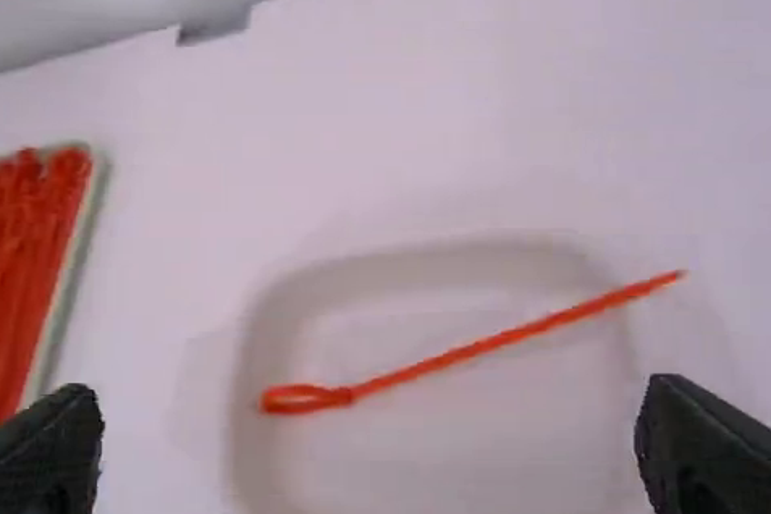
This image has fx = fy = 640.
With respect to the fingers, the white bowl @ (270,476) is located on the left.
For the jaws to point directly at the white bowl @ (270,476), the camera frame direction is down.
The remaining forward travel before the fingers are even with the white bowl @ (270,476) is 13.6cm.
